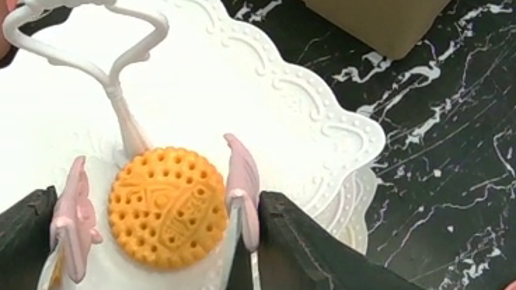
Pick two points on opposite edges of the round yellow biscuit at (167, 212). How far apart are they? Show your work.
Actual size ≈ 4.8 cm
Endpoints: (159, 148), (174, 268)
Size in the image = √((174 − 159)² + (268 − 148)²) = 121 px
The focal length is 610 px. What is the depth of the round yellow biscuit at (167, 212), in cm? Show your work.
Distance from the camera = focal length × actual size / size in the image = 610 × 4.8 / 121 = 24.2 cm
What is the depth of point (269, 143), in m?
0.24
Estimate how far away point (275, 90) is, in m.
0.25
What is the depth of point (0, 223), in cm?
11.8
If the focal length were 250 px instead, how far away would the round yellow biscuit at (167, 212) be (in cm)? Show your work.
Distance from the camera = focal length × actual size / size in the image = 250 × 4.8 / 121 = 9.9 cm
